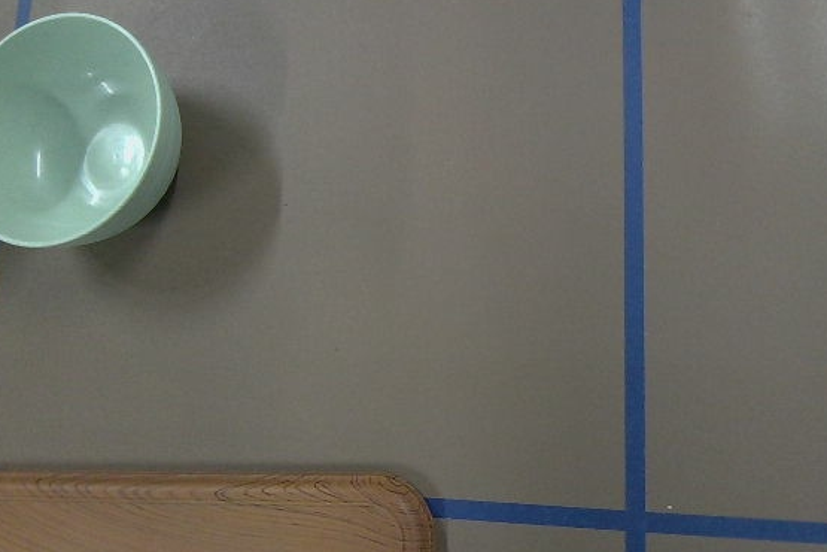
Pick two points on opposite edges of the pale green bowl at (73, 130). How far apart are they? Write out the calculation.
Actual span ≈ 13.3 cm
Edges: (85, 14), (85, 243)
Span in the image = 243 - 14 = 229 px
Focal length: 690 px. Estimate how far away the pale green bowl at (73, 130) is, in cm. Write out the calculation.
Distance = focal length · actual span / span in the image = 690 · 13.3 / 229 = 40.1 cm
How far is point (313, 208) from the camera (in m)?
0.41
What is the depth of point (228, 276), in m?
0.41
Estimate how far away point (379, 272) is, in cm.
39.2
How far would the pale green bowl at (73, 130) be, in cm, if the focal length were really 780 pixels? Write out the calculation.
Distance = focal length · actual span / span in the image = 780 · 13.3 / 229 = 45.3 cm
